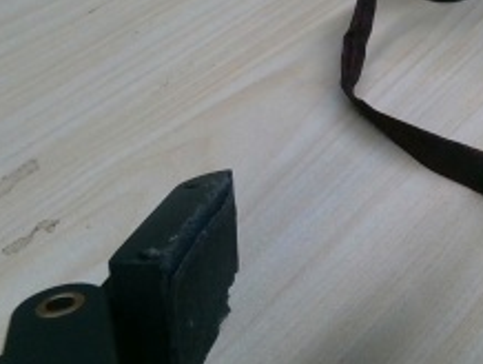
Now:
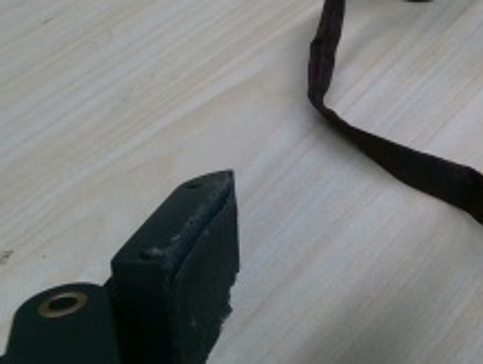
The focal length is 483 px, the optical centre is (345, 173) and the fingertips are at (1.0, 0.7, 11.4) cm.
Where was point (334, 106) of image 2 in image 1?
[364, 96]
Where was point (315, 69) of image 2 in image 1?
[348, 61]
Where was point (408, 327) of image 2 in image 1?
[433, 303]
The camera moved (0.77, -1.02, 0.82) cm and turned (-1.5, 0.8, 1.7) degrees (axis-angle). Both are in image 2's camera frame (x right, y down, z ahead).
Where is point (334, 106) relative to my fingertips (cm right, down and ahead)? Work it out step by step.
In image 1: (364, 96)
Lens distortion: small
Corrected for the turn = (364, 96) rotated by (1.5, -0.8, -1.7) degrees = (355, 83)
Disparity in y = 83 - 106 = -23 px
Pixels from centre = 83 - 173 = -90 px
Depth = (focal length * move down - pixels from centre * move ahead) / disparity = (483 * (-1.02) - (-90) * 0.82) / (-23) = (-492.66 - (-73.8)) / (-23) = -418.86 / (-23) = 18.2 cm
Right of the camera = (x - centre x) * depth / focal length = (334 - 345) * 18.2 / 483 = -0.4 cm
Down from the camera = (y - centre y) * depth / focal length = (106 - 173) * 18.2 / 483 = -2.5 cm
Offset = (right, down, depth) - fingertips = (-0.4, -2.5, 18.2) - (1.0, 0.7, 11.4) = (-1.4, -3.2, 6.8) cm
Between the fingers? no
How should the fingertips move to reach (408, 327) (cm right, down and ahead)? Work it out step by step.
In image 1: (433, 303)
Lens distortion: small
Corrected for the turn = (433, 303) rotated by (1.5, -0.8, -1.7) degrees = (429, 287)
Disparity in y = 287 - 327 = -40 px
Pixels from centre = 287 - 173 = 114 px
Depth = (focal length * move down - pixels from centre * move ahead) / disparity = (483 * (-1.02) - 114 * 0.82) / (-40) = (-492.66 - 93.48) / (-40) = -586.14 / (-40) = 14.7 cm
Right of the camera = (x - centre x) * depth / focal length = (408 - 345) * 14.7 / 483 = 1.9 cm
Down from the camera = (y - centre y) * depth / focal length = (327 - 173) * 14.7 / 483 = 4.7 cm
Offset = (right, down, depth) - fingertips = (1.9, 4.7, 14.7) - (1.0, 0.7, 11.4) = (0.9, 4.0, 3.3) cm
Between the fingers? no
